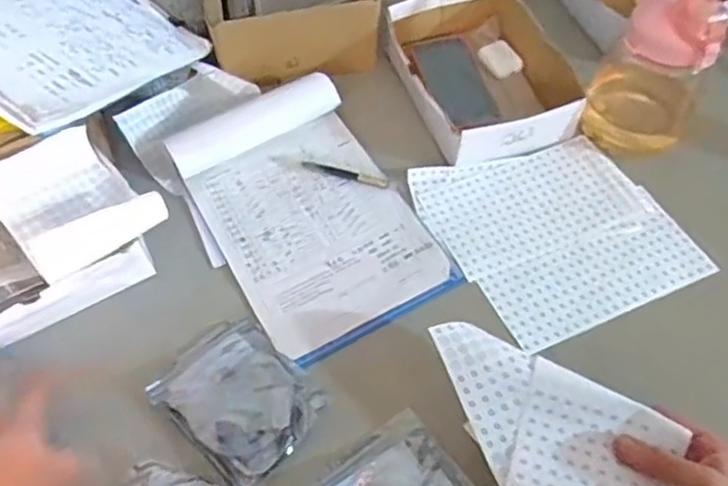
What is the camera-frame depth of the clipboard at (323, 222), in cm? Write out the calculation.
Opposite edges: (246, 103), (372, 323)
Actual size parallel to the image plane ≈ 28.5 cm
Size in the image = √((372 - 246)² + (323 - 103)²) = 254 px
Focal length ≈ 640 px
Depth = focal length · actual size / size in the image = 640 · 28.5 / 254 = 71.8 cm
